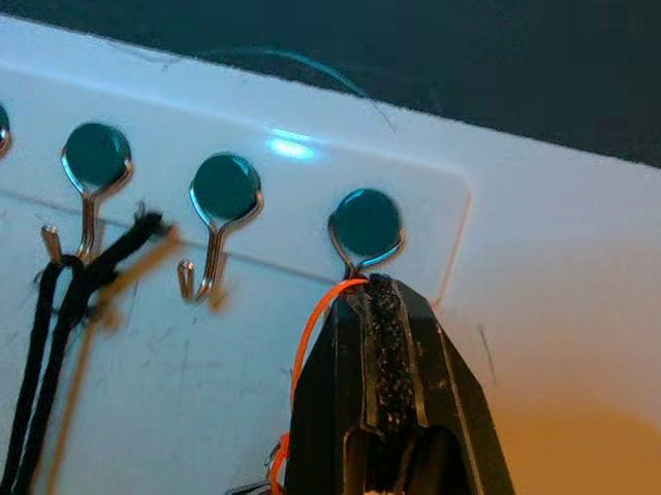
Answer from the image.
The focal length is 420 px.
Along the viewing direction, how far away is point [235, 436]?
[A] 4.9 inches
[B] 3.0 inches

A

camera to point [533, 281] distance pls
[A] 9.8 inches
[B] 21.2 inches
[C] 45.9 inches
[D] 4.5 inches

D

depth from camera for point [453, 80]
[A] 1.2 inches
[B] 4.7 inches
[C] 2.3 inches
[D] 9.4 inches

B

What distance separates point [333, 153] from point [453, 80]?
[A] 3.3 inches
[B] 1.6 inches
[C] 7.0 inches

B

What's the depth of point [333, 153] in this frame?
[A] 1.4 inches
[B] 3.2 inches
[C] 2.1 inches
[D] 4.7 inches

D

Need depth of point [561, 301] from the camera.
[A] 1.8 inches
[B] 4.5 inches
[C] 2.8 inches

B

